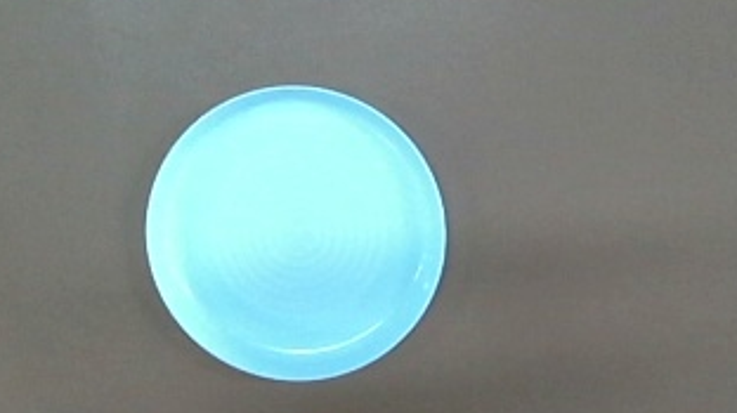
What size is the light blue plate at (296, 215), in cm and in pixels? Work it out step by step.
True span ≈ 18.4 cm
Opposite edges: (147, 233), (445, 233)
Span in the image = 445 − 147 = 298 px
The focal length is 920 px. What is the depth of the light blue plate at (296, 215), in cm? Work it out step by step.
Depth = focal length × true span ÷ span in the image = 920 × 18.4 ÷ 298 = 56.8 cm
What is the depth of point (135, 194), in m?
0.571
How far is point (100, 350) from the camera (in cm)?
59.5
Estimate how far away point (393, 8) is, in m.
0.551
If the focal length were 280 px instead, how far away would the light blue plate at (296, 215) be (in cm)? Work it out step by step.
Depth = focal length × true span ÷ span in the image = 280 × 18.4 ÷ 298 = 17.3 cm
